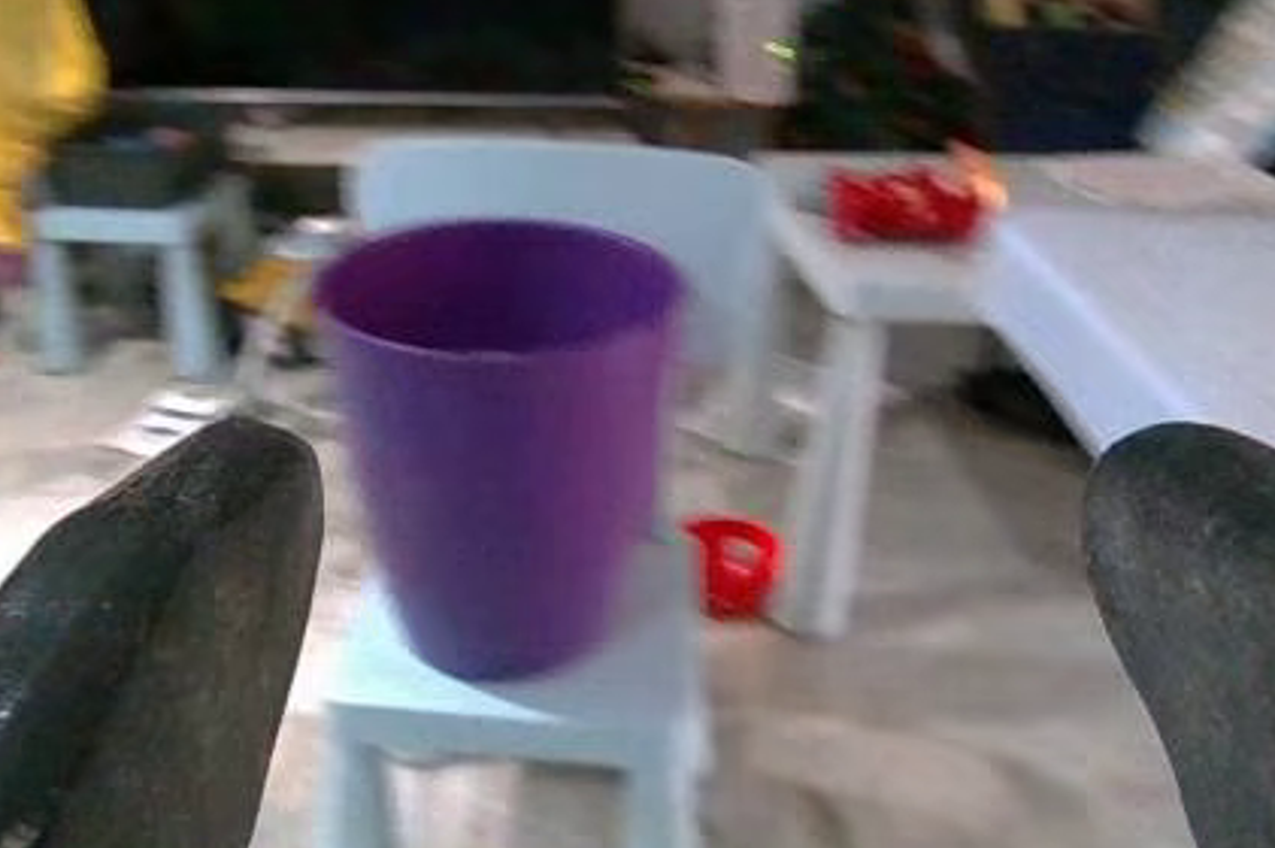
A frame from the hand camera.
How long is the purple plastic rubbish bin, as best you can tell (cm)? Answer in a sentence.
Answer:
I make the purple plastic rubbish bin about 35.5 centimeters.
Estimate the purple plastic rubbish bin's real width, not how big it looks in the image. I need it in cm. Tell me briefly.
Answer:
Probably around 22.5 centimeters.
Quick one: depth of the purple plastic rubbish bin (cm)? Answer in a sentence.
Answer:
The purple plastic rubbish bin sits about 84.0 centimeters away.
